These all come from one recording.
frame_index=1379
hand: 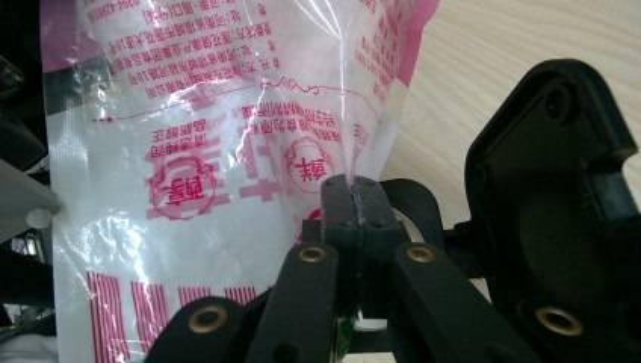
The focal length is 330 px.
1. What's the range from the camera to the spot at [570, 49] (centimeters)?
Roughly 22.6cm
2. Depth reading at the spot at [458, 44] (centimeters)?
Roughly 25.3cm
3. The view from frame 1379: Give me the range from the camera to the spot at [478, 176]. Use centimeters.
Roughly 12.2cm
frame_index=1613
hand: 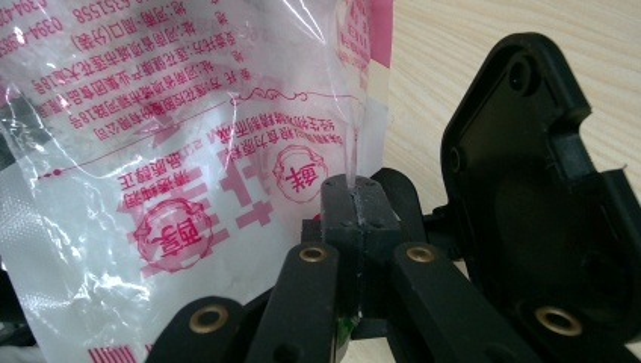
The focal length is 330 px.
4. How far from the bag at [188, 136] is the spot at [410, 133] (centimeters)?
Roughly 16.3cm
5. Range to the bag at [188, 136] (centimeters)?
Roughly 14.1cm
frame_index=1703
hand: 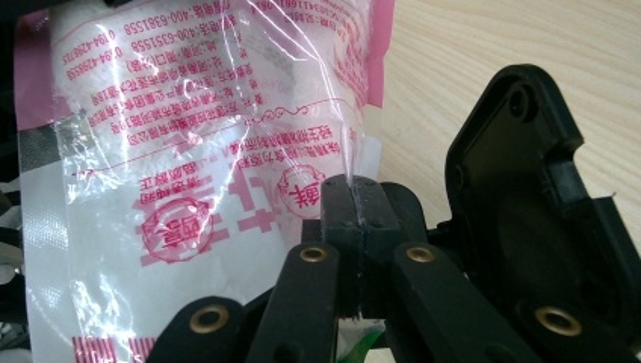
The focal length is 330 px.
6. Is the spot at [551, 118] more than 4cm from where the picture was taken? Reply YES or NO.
YES
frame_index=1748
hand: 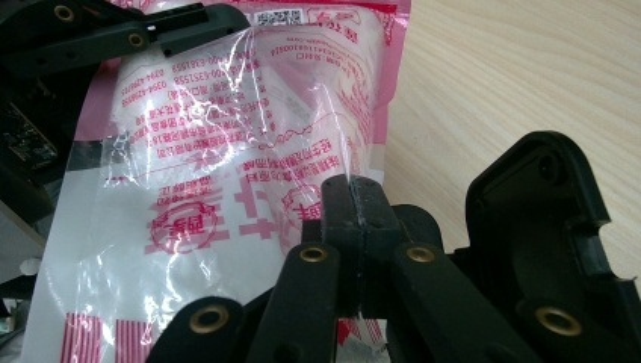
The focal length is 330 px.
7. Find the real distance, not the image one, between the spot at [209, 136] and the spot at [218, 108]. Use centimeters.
Roughly 1.3cm
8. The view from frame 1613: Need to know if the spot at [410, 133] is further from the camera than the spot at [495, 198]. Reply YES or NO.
YES
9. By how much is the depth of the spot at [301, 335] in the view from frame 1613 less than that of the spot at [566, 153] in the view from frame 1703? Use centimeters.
2.2cm
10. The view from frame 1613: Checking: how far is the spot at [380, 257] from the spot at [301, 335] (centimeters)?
Roughly 3.6cm
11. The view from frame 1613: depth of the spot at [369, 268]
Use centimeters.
Roughly 8.2cm
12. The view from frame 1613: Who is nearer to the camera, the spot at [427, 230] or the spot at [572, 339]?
The spot at [572, 339]
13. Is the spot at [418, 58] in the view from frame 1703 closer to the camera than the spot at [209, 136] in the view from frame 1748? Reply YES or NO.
NO
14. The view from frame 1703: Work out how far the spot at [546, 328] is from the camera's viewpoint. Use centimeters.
Roughly 5.3cm
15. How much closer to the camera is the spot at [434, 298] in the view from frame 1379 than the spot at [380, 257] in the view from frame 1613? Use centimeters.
2.2cm
